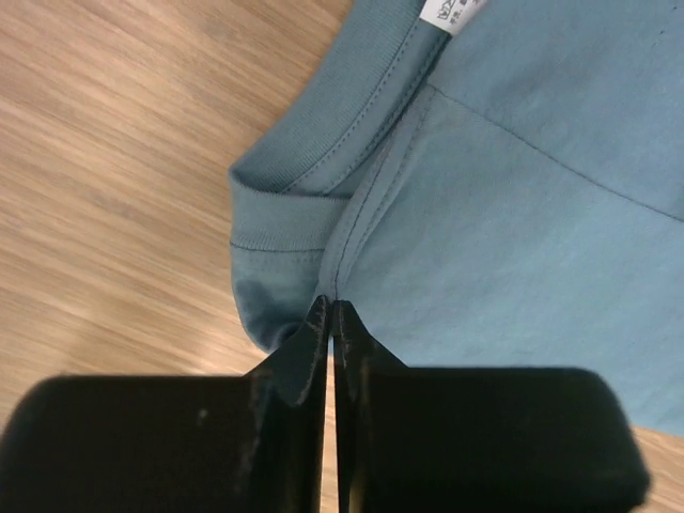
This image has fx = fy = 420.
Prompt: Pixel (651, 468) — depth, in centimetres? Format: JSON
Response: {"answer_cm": 3.0}

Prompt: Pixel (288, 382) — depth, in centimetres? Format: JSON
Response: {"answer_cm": 7.8}

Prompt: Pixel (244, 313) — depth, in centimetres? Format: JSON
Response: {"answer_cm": 16.0}

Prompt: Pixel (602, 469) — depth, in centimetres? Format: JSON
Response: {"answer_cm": 3.0}

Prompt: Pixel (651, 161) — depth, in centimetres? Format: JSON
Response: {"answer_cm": 14.4}

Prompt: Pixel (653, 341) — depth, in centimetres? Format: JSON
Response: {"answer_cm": 18.0}

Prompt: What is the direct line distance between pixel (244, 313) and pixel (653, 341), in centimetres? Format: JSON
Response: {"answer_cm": 17.4}

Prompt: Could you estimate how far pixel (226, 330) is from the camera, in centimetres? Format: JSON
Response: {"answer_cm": 17.1}

